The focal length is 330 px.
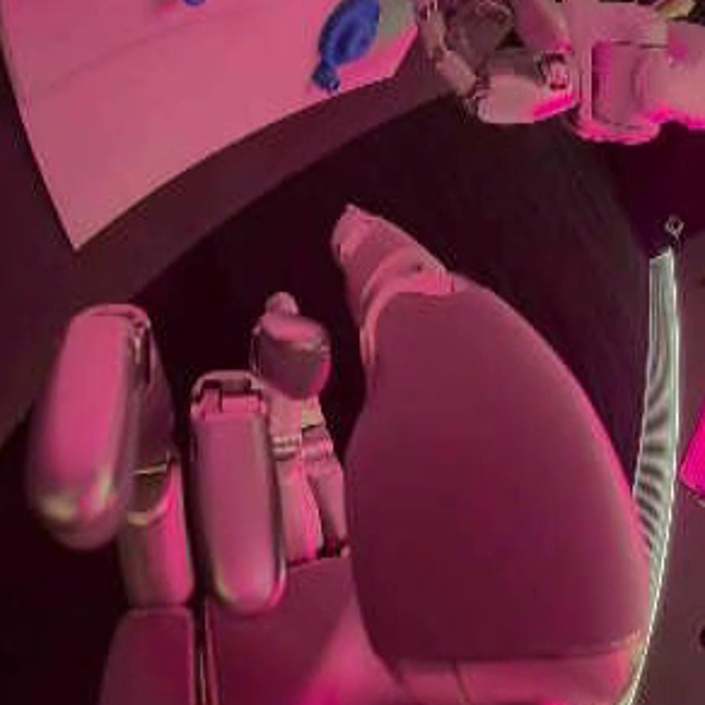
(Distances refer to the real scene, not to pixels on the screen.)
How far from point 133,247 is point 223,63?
14.7 centimetres

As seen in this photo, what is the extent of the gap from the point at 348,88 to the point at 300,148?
0.082 meters

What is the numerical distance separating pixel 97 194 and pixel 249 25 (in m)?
0.127

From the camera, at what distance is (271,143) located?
1.005 ft

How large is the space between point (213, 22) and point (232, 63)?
39mm

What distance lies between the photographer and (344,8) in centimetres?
20.2

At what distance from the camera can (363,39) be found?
0.233 m

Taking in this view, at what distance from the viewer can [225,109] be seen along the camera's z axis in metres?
0.210

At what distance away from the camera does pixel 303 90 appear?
0.267 meters

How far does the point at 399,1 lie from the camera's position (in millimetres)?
241

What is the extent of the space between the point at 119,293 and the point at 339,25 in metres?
0.272

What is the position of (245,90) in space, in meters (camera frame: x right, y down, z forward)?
(-0.082, -0.157, 0.209)

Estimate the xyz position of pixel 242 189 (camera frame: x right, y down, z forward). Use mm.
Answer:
(-122, -144, 334)

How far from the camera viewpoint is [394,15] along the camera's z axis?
0.850 feet

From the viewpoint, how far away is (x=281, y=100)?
0.254 meters

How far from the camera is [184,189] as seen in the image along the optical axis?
0.246 m

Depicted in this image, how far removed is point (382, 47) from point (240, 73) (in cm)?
19.1

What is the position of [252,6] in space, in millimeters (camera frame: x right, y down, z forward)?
(-62, -165, 148)
